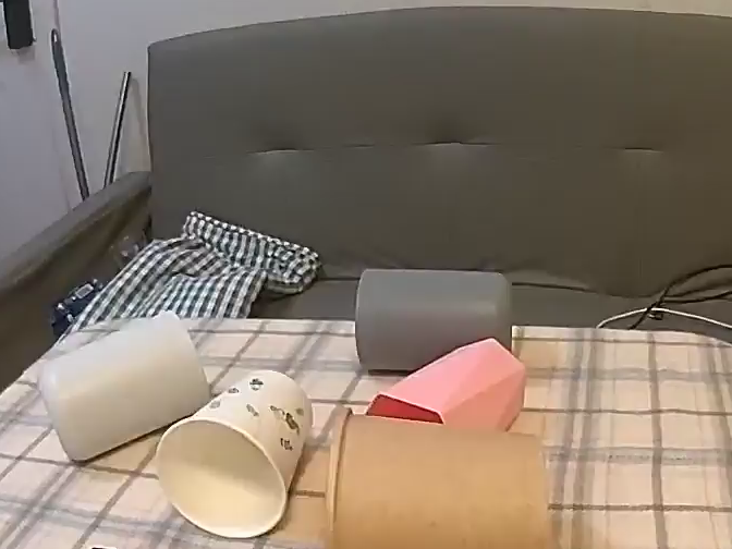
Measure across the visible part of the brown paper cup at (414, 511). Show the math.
True size ≈ 8.5 cm
Edges: (327, 508), (547, 517)
Size in pixels = √((547 − 327)² + (517 − 508)²) = 220 px
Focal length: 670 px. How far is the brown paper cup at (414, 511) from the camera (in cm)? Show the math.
Depth = focal length × true size / size in pixels = 670 × 8.5 / 220 = 25.9 cm
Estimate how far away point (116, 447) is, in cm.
40.3
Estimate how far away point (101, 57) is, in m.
1.197
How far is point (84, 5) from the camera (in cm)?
114.2
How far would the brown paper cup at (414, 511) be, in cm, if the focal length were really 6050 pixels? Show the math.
Depth = focal length × true size / size in pixels = 6050 × 8.5 / 220 = 233.8 cm
